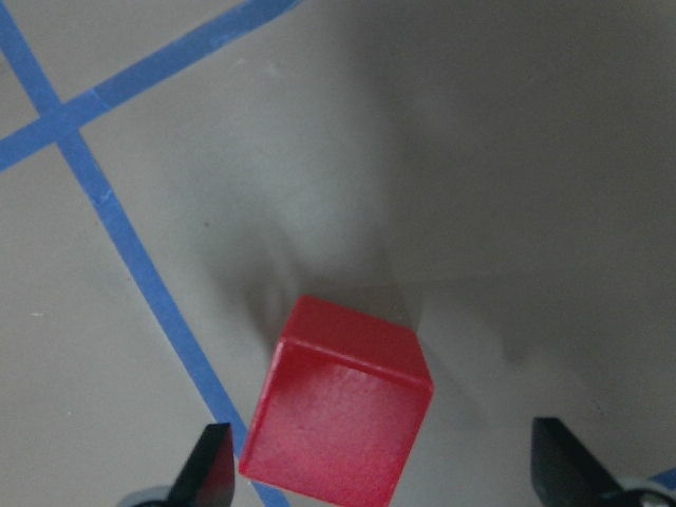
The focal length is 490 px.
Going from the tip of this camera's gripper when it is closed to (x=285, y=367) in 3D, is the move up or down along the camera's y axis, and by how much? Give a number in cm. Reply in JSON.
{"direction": "up", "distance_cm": 2.4}

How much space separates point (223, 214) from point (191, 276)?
1.10 inches

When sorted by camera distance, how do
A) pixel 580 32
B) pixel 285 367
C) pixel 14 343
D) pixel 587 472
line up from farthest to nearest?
pixel 14 343
pixel 580 32
pixel 285 367
pixel 587 472

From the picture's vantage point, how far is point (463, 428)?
0.203 m

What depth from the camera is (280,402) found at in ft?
0.487

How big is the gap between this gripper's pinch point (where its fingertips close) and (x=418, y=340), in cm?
4.7

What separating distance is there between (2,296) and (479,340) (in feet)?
0.630

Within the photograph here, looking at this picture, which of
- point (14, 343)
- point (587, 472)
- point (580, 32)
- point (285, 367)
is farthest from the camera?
point (14, 343)

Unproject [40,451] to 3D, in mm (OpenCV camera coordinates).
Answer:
(-129, 84, 210)

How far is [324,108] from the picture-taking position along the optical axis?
179 mm

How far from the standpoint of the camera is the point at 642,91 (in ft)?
0.574

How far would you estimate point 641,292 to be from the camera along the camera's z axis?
18.9cm

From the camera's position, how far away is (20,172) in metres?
0.187

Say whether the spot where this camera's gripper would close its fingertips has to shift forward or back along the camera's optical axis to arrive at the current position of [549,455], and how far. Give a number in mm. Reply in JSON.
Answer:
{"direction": "back", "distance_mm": 27}

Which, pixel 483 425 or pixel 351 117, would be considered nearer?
pixel 351 117

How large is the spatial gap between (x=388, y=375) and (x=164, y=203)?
10.7cm

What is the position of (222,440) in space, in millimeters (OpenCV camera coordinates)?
(-33, 51, 135)

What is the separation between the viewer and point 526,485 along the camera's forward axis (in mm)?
207

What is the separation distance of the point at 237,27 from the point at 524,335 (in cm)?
15.9

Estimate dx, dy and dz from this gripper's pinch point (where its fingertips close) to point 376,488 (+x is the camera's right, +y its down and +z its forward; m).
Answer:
(-0.001, 0.016, -0.007)

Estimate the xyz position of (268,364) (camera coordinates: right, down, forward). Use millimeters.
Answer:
(-29, 45, 200)

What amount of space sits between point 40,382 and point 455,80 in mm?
205

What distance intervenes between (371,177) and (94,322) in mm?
125

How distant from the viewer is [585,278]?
0.189m

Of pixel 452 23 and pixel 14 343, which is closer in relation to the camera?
pixel 452 23

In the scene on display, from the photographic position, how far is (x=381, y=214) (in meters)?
0.186

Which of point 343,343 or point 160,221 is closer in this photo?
point 343,343
